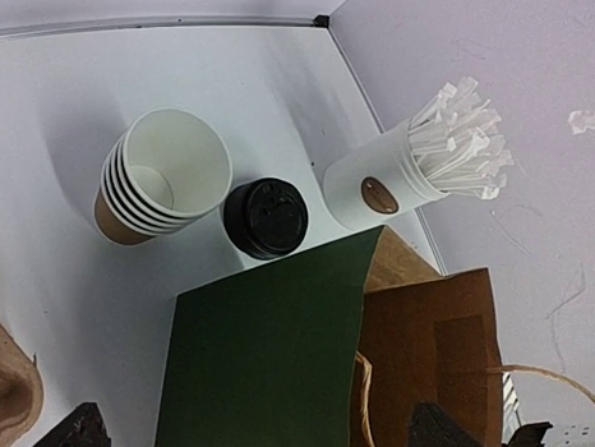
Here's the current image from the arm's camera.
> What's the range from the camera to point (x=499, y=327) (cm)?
70.9 cm
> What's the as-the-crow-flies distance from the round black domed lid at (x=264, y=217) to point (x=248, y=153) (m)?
0.106 m
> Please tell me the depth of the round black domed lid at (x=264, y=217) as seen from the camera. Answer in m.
0.465 m
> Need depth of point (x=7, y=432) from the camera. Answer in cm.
23.3 cm
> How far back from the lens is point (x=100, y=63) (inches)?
17.1 in
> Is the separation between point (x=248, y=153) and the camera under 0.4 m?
no
